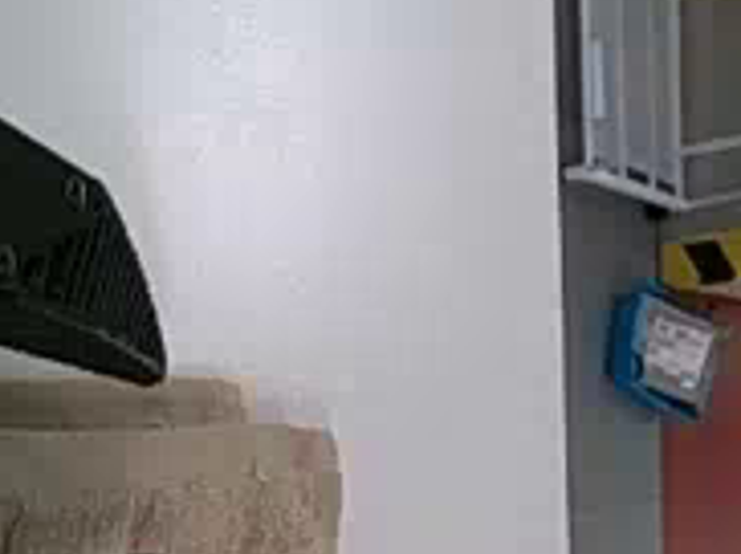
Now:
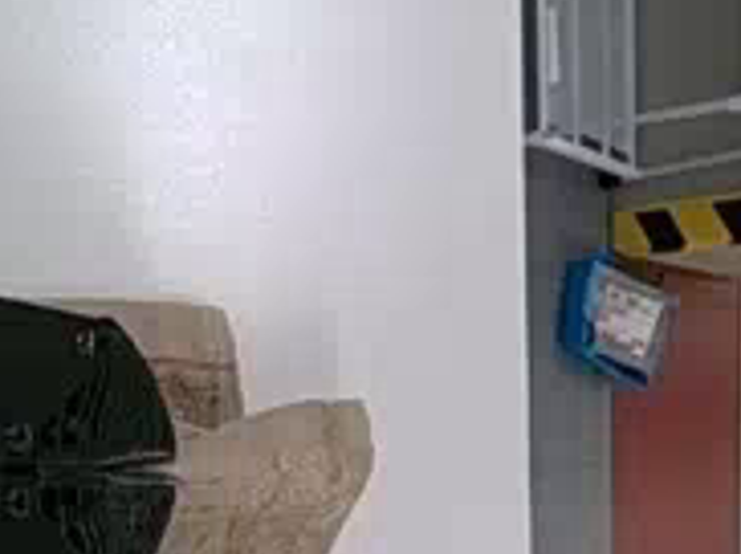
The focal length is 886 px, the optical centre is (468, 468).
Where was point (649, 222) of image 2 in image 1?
[697, 253]
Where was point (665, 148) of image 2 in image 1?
[713, 179]
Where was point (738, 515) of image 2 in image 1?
out of view
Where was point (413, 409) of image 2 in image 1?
[440, 461]
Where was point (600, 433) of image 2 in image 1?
[650, 467]
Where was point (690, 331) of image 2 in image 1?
out of view
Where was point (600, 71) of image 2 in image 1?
[646, 103]
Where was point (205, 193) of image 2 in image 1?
[217, 243]
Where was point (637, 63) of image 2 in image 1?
[683, 94]
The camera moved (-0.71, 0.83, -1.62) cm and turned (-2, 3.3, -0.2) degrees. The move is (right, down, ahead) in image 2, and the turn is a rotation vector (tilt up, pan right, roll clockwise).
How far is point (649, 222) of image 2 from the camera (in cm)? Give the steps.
In image 1: (697, 253)
Lens distortion: small
Corrected for the turn = (697, 253) rotated by (2, -3.3, 0.2) degrees = (646, 224)
Shift in x = 646 - 649 = -3 px, too small to triangulate
Depth ~ 197.4 cm
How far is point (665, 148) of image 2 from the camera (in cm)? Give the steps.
In image 1: (713, 179)
Lens distortion: small
Corrected for the turn = (713, 179) rotated by (2, -3.3, 0.2) degrees = (663, 150)
Shift in x = 663 - 665 = -2 px, too small to triangulate
Depth ~ 189.4 cm
